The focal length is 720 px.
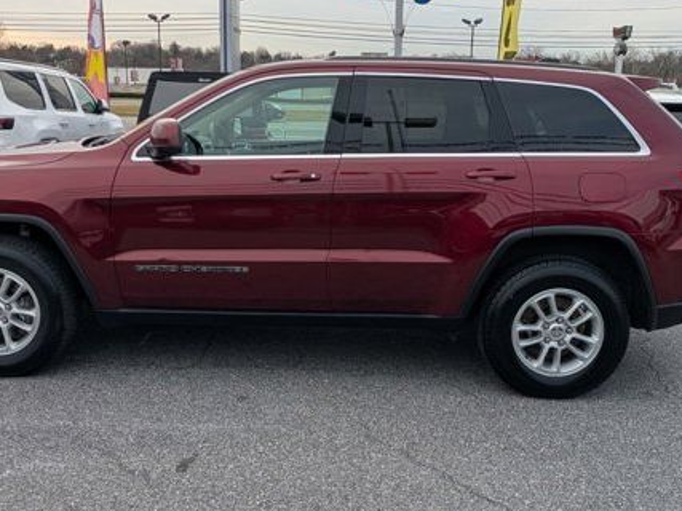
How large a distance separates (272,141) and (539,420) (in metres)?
2.02

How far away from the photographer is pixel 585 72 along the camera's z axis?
4.01 meters

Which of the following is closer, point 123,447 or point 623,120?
point 123,447

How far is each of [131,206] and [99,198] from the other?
17 centimetres

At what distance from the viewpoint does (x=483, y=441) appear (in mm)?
3453

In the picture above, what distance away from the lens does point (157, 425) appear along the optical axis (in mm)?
3505

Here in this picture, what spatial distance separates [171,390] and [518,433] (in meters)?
1.82

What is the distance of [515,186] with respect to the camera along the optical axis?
379 cm

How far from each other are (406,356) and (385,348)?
17 cm

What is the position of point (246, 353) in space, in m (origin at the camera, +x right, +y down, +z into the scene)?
(-0.59, 0.61, 4.49)

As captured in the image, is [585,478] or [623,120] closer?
[585,478]

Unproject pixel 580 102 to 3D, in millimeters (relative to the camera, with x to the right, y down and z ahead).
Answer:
(1300, -829, 3922)

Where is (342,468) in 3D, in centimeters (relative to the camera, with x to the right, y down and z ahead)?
(1, 93, 316)

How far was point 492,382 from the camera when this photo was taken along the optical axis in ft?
13.7

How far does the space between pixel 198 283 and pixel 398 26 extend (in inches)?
499

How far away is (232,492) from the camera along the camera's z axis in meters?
2.94

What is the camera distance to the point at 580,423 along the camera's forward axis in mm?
3681

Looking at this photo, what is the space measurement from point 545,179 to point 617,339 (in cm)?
94

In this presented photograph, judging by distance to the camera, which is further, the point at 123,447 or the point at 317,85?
the point at 317,85

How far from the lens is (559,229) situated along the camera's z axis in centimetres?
381

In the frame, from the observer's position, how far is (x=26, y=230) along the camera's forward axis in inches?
156
